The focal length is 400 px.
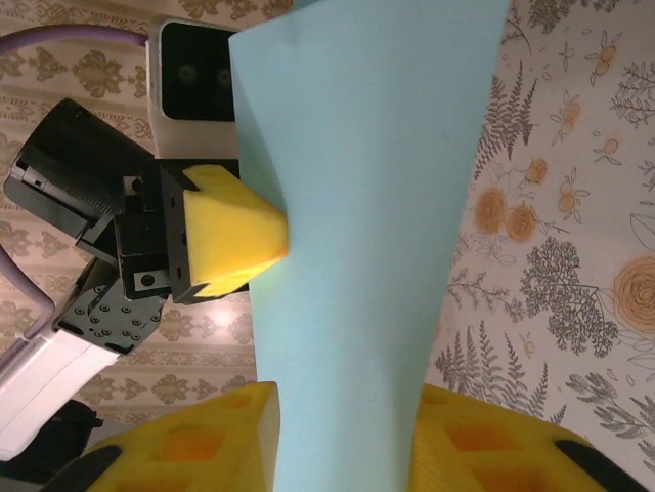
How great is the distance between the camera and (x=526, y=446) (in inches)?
2.40

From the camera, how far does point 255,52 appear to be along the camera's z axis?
0.134m

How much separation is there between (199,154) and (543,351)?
250 mm

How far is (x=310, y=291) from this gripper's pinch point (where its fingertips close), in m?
0.040

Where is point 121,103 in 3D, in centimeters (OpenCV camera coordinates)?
(-33.3, -22.7, 63.0)

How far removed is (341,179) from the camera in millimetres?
106

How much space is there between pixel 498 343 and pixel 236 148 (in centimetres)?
24.9

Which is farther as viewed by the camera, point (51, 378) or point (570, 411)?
point (51, 378)

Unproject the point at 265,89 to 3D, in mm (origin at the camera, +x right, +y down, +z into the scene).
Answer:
(-22, -52, 132)

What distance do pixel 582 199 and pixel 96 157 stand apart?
29.7 centimetres

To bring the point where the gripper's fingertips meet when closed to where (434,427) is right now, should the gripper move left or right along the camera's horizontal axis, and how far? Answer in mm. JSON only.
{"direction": "right", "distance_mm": 16}

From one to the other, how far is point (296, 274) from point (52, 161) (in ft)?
0.581

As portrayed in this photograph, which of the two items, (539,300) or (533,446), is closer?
(533,446)

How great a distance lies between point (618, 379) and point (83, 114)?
0.340 metres

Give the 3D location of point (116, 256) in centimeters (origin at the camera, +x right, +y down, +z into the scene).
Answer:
(-14.5, 0.7, 26.8)

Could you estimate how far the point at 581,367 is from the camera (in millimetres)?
241

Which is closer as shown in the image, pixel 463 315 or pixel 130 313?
pixel 130 313

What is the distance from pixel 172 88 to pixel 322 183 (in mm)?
108

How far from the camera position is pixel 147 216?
0.183m

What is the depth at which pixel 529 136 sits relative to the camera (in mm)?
300

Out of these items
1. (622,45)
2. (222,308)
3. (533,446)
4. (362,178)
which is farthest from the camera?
(222,308)

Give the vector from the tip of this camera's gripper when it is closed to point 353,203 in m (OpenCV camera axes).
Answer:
(0.005, -0.046, 0.009)

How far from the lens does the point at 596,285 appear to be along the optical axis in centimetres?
23.6

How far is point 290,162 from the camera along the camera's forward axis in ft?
0.416

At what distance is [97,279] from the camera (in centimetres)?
27.2

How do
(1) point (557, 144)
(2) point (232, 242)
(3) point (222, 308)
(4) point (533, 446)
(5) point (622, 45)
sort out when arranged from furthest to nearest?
(3) point (222, 308), (1) point (557, 144), (5) point (622, 45), (2) point (232, 242), (4) point (533, 446)

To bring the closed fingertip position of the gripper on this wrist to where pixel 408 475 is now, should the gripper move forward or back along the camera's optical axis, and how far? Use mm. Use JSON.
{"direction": "back", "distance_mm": 20}
